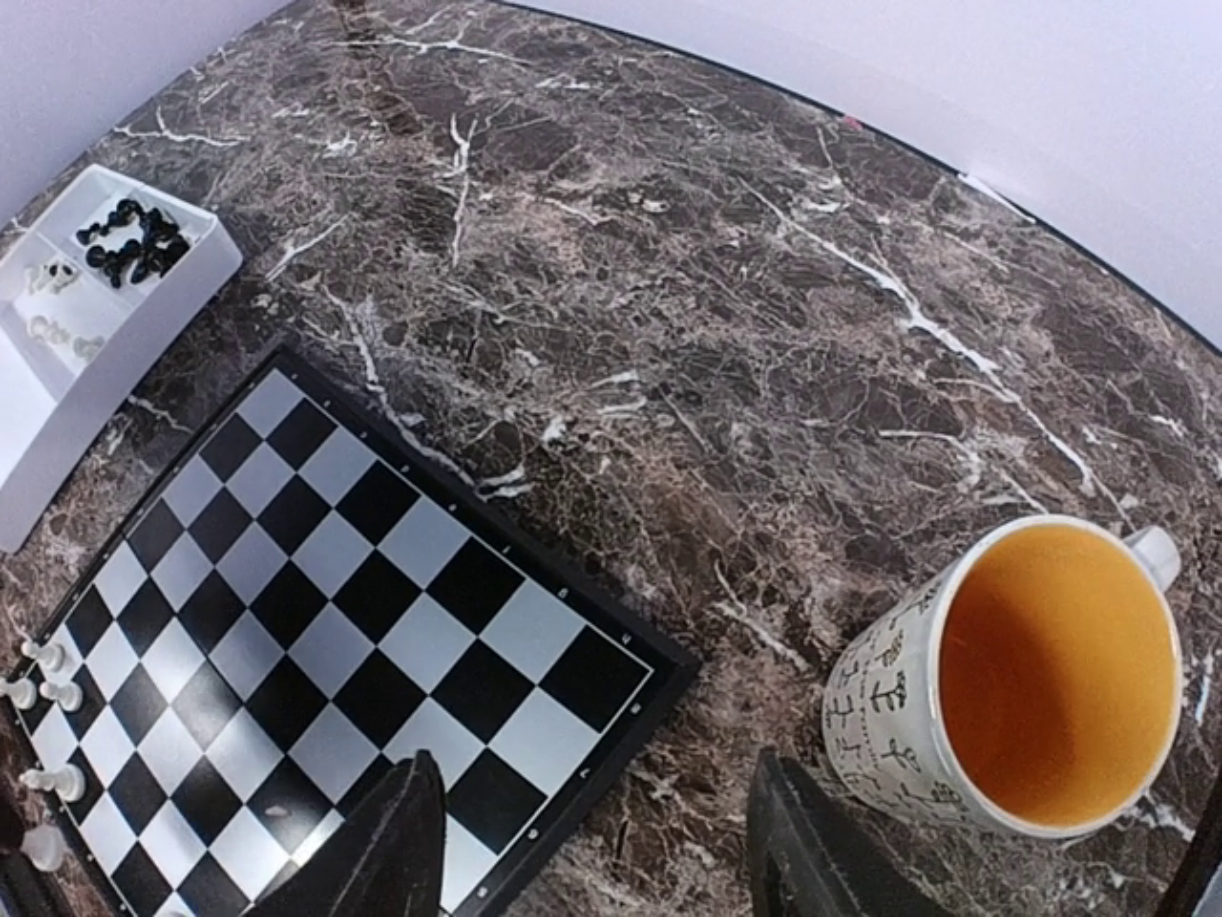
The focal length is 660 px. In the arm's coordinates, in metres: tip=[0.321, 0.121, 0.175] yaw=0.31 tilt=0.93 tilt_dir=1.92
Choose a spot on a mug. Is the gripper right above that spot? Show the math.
Mug: at (1007, 702)
Where the gripper would land: (624, 781)
Offset right in the picture: about 0.152 m
Offset up in the picture: about 0.015 m
Picture right, in the arm's axes = (cos(yaw), sin(yaw)) = (cos(0.31), sin(0.31)) = (0.952, 0.305)
Picture up, in the arm's axes = (-sin(yaw), cos(yaw)) = (-0.305, 0.952)
Move = offset right * picture right + offset up * picture up = 0.152 * (0.952, 0.305) + 0.015 * (-0.305, 0.952) = (0.140, 0.061) m
Goal = tip + move = (0.321, 0.121) + (0.140, 0.061) = (0.461, 0.182) m
Length of the move = sqrt(0.140^2 + 0.061^2) = 0.153 m
Lined up (within 0.02 m)? 0.153 >= 0.02, so no
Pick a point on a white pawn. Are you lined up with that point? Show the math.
White pawn: at (65, 696)
Where the gripper would land: (624, 781)
Offset right in the picture: about -0.282 m
Offset up in the picture: about 0.011 m
Picture right, in the arm's axes = (cos(yaw), sin(yaw)) = (cos(0.31), sin(0.31)) = (0.952, 0.305)
Picture up, in the arm's axes = (-sin(yaw), cos(yaw)) = (-0.305, 0.952)
Move = offset right * picture right + offset up * picture up = -0.282 * (0.952, 0.305) + 0.011 * (-0.305, 0.952) = (-0.272, -0.076) m
Goal = tip + move = (0.321, 0.121) + (-0.272, -0.076) = (0.049, 0.045) m
Length of the move = sqrt((-0.272)^2 + (-0.076)^2) = 0.282 m
Lined up (within 0.02 m)? 0.282 >= 0.02, so no
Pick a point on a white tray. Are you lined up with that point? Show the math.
White tray: at (155, 314)
Where the gripper would land: (624, 781)
Offset right in the picture: about -0.293 m
Offset up in the picture: about 0.250 m
Picture right, in the arm's axes = (cos(yaw), sin(yaw)) = (cos(0.31), sin(0.31)) = (0.952, 0.305)
Picture up, in the arm's axes = (-sin(yaw), cos(yaw)) = (-0.305, 0.952)
Move = offset right * picture right + offset up * picture up = -0.293 * (0.952, 0.305) + 0.250 * (-0.305, 0.952) = (-0.355, 0.149) m
Goal = tip + move = (0.321, 0.121) + (-0.355, 0.149) = (-0.034, 0.270) m
Length of the move = sqrt((-0.355)^2 + 0.149^2) = 0.385 m
Lined up (within 0.02 m)? 0.385 >= 0.02, so no
